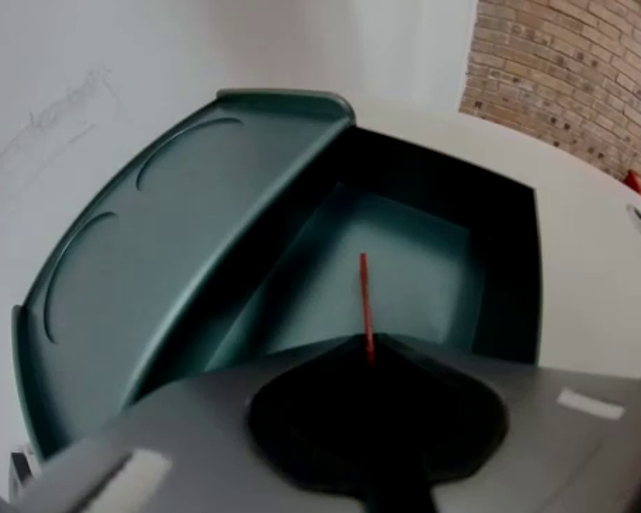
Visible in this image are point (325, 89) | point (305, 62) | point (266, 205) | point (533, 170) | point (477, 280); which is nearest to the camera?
point (266, 205)

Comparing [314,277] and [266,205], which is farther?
[314,277]

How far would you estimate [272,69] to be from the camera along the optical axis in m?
0.187

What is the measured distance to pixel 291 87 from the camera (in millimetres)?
223

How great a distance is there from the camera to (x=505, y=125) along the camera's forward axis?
68.4cm

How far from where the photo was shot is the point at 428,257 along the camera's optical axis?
5.12 inches

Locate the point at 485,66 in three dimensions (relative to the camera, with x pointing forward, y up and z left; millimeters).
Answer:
(540, 836, -692)

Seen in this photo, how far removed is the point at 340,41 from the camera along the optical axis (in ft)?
0.782

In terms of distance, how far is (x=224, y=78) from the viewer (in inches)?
6.09

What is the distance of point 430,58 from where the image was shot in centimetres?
53.4

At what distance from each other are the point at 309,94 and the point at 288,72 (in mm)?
152

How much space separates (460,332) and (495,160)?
0.204 metres

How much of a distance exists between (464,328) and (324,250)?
10.3 centimetres

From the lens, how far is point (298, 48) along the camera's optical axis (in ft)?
0.642

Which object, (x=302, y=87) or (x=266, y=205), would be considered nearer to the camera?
(x=266, y=205)

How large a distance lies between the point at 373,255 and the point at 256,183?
8.5 centimetres

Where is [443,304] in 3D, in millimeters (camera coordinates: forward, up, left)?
(115, -31, -74)

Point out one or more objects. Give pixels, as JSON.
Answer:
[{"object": "thin red stick", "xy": [366, 297]}, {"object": "lid", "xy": [176, 255]}]
